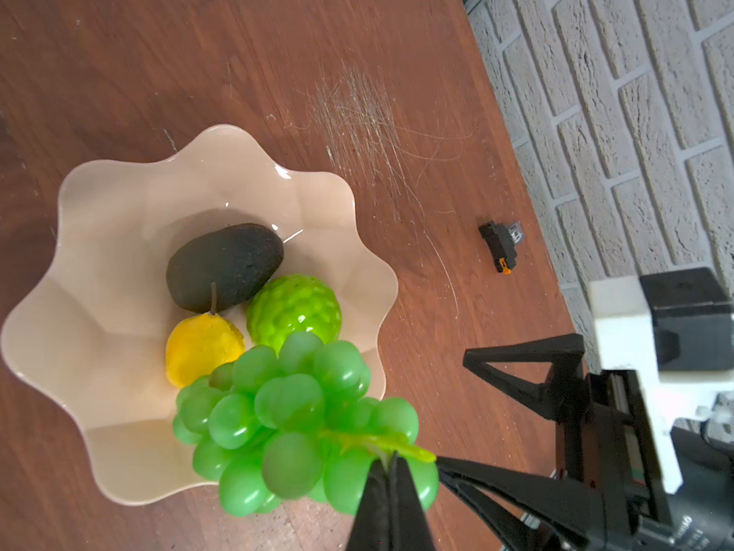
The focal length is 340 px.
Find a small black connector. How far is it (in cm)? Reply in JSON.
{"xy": [503, 239], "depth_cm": 50.4}
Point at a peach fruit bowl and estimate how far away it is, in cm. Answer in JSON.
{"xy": [71, 331], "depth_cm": 20.4}
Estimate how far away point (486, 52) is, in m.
0.630
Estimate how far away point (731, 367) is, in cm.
14.1
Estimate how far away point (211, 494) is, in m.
0.277
